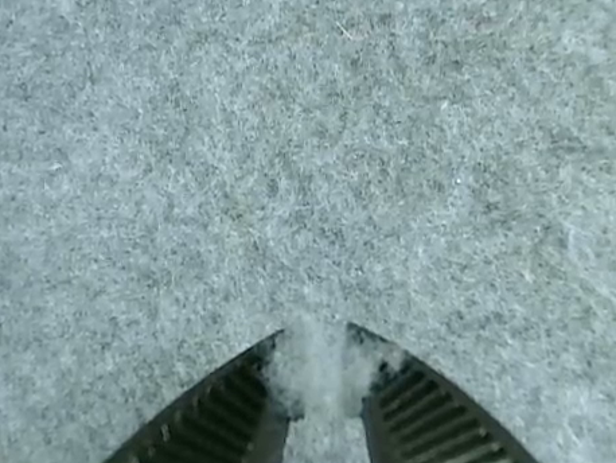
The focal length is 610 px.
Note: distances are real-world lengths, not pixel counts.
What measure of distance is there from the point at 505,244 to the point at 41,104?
0.132 metres

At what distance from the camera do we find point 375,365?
11.3 cm

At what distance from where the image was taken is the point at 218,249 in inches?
6.02

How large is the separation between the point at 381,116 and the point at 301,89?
0.073 feet

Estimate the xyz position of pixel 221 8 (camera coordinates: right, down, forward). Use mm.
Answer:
(-23, -60, 166)

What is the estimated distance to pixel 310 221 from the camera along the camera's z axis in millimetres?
147

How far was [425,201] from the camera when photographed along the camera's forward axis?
0.140 meters

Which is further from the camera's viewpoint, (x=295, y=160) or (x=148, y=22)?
(x=148, y=22)

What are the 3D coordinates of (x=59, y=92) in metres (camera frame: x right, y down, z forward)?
(-0.069, -0.039, 0.176)

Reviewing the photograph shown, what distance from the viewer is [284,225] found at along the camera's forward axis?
149mm

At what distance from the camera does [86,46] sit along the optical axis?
0.176 meters

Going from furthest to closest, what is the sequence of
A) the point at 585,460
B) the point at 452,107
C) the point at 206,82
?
the point at 206,82 → the point at 452,107 → the point at 585,460

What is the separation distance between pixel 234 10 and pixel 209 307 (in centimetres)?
7.9

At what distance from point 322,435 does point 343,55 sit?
0.092 meters

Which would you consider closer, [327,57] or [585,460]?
[585,460]

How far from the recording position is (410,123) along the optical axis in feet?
0.476

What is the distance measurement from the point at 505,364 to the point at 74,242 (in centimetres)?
11.3

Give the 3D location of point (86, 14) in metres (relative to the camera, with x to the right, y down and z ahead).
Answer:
(-0.063, -0.062, 0.178)

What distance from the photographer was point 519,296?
131 millimetres

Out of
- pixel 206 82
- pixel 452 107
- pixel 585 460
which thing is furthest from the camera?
pixel 206 82

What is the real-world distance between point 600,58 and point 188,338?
0.117m

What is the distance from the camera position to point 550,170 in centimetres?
13.4
